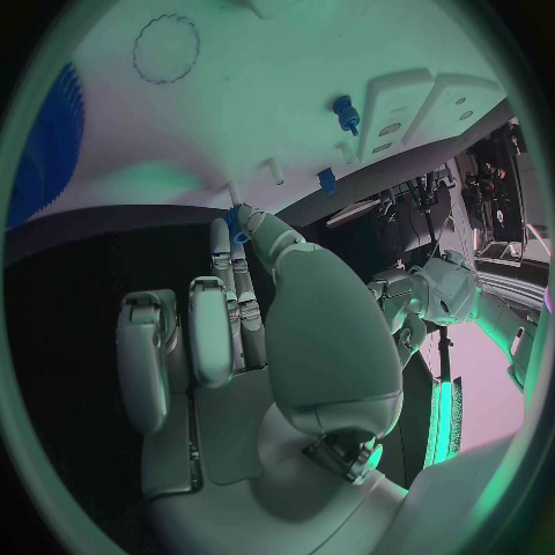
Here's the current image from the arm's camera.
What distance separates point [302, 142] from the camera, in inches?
4.4in

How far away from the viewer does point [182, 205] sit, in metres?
0.124m

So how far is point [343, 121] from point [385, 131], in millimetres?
71mm

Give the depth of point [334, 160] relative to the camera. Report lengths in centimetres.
15.7cm

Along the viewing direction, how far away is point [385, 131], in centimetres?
10.1cm

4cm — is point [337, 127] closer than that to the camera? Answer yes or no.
no

